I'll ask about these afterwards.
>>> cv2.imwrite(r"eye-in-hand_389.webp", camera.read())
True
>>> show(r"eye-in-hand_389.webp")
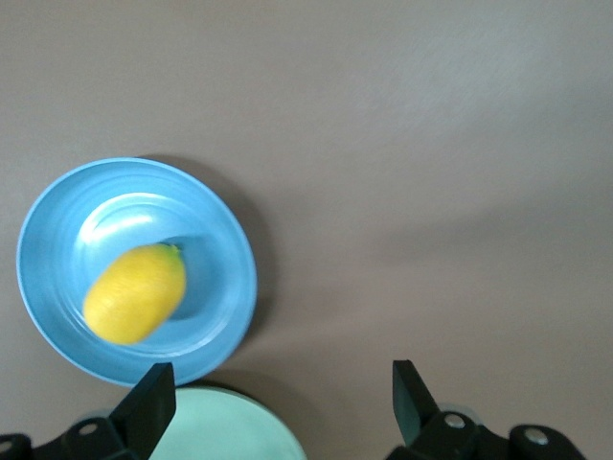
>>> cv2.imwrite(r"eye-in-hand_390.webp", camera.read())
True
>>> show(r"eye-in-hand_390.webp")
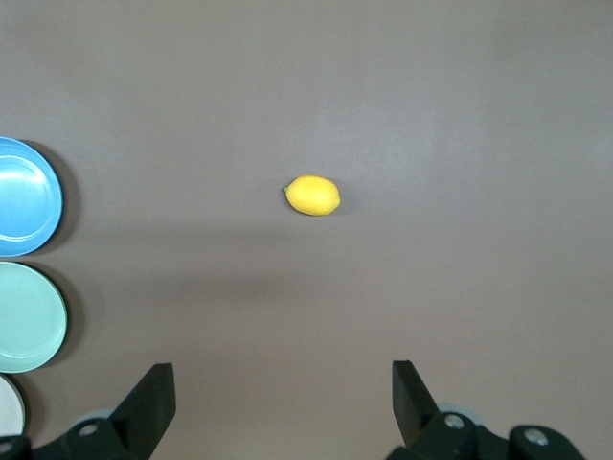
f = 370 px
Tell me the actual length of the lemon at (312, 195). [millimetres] 87 mm
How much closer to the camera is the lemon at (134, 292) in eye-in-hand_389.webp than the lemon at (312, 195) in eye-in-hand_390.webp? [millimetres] 314 mm
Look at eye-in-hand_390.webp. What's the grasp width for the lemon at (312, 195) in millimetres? 62 mm
